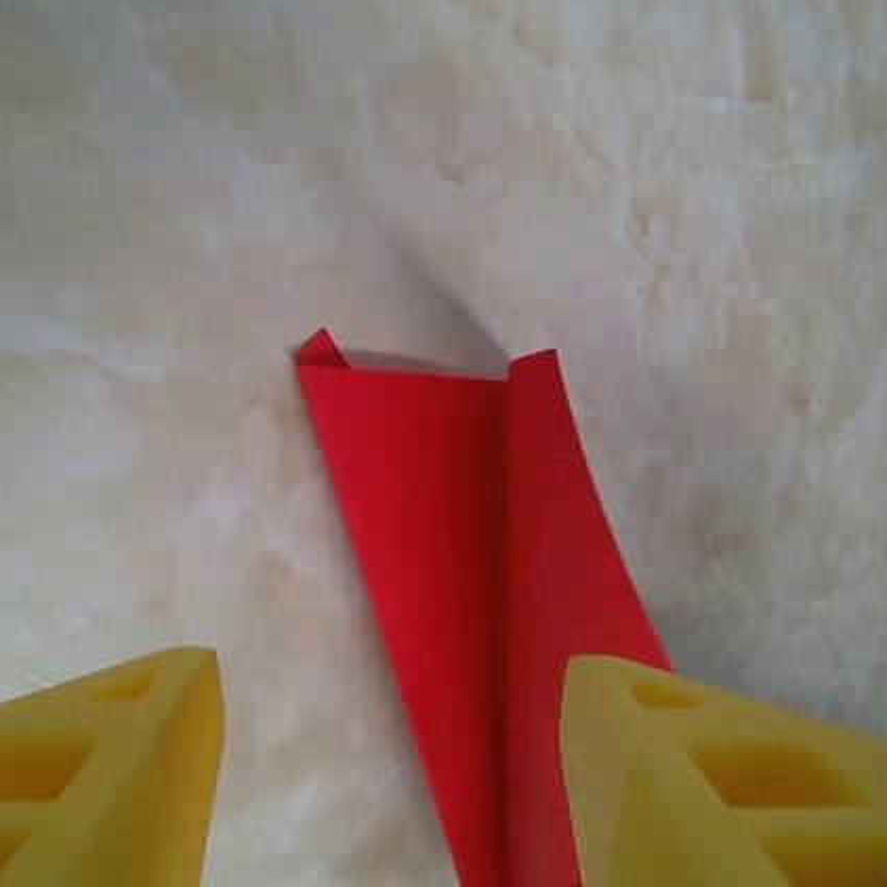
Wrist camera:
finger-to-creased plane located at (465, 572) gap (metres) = 0.143
